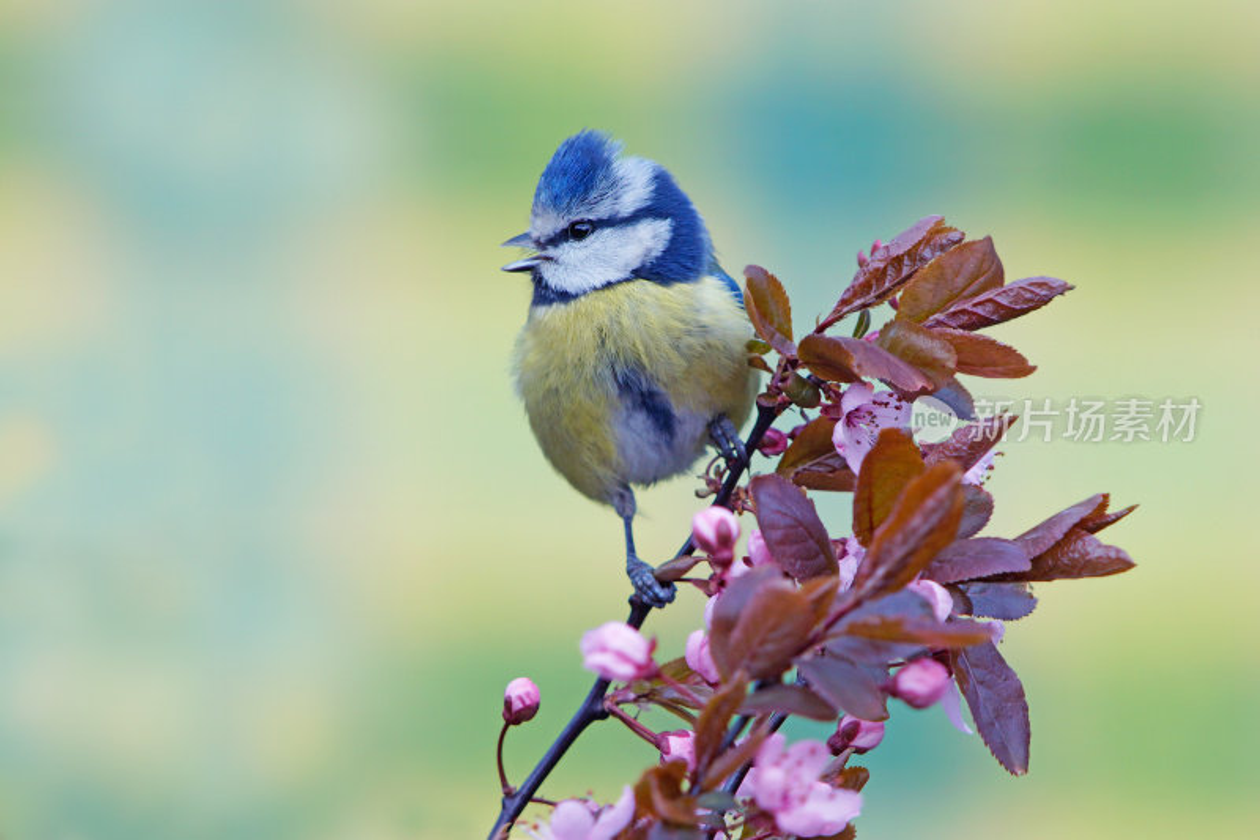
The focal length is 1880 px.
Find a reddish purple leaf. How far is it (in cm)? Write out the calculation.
Pixel: (1000, 303)
Endpoints: (925, 325), (1070, 284)
Apparent span = √((1070 - 925)² + (325 - 284)²) = 151 px
Actual span ≈ 3.0 cm
Distance = focal length × actual span / apparent span = 1880 × 3.0 / 151 = 37.4 cm
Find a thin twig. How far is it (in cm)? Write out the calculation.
Pixel: (602, 684)
Endpoints: (498, 839), (775, 410)
Apparent span = √((775 - 498)² + (839 - 410)²) = 511 px
Actual span ≈ 10.0 cm
Distance = focal length × actual span / apparent span = 1880 × 10.0 / 511 = 36.8 cm
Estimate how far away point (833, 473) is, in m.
0.38
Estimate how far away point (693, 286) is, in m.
0.55
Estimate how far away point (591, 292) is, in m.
0.56
